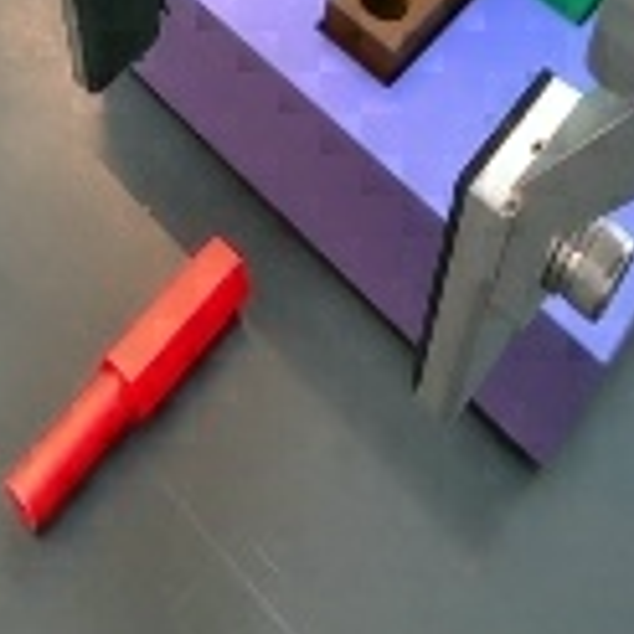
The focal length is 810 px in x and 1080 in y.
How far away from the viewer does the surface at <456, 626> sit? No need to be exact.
about 0.26 meters

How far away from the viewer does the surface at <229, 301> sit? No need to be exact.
about 0.29 meters

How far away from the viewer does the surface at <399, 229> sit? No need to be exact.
about 0.28 meters

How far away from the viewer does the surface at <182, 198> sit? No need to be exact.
about 0.32 meters

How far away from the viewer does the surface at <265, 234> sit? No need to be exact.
about 0.32 meters

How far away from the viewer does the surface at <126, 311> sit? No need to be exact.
about 0.29 meters

